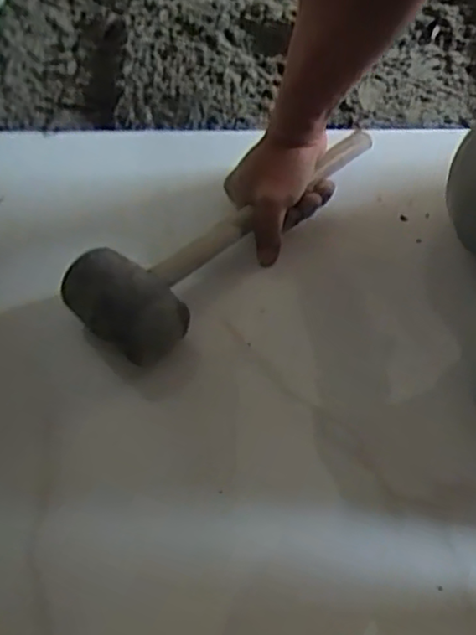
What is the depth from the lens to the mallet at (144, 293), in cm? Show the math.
Edge pixels: (129, 361), (362, 130)
True size across the line of sight ≈ 27.5 cm
Apparent size = √((362 − 129)² + (361 − 130)²) = 328 px
Focal length ≈ 660 px
Distance from the camera = focal length × true size ÷ apparent size = 660 × 27.5 ÷ 328 = 55.3 cm
